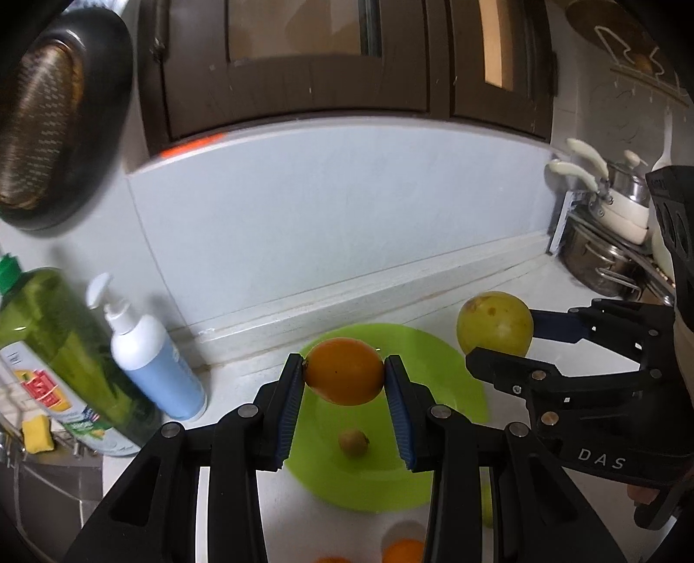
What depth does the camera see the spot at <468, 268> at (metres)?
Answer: 0.399 metres.
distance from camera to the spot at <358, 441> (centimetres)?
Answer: 20.8 centimetres.
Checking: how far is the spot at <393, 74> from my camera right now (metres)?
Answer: 0.254 metres.
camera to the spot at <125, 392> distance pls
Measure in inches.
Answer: 7.2 inches.
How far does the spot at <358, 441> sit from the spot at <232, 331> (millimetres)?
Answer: 190 millimetres.
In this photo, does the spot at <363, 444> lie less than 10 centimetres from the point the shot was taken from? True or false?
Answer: False.
